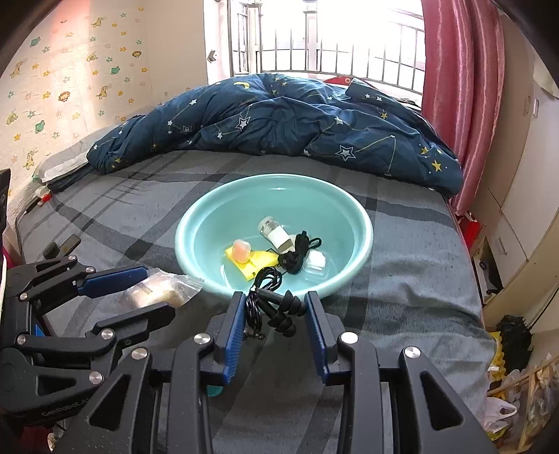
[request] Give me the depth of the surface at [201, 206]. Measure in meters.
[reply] 0.330
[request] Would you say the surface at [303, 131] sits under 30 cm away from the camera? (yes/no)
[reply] No.
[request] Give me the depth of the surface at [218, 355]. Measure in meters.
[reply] 0.072
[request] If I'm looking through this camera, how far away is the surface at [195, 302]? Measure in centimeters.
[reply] 29.5
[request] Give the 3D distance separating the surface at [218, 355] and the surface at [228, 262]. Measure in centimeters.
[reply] 28.6
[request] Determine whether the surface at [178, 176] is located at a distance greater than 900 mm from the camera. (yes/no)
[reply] No.
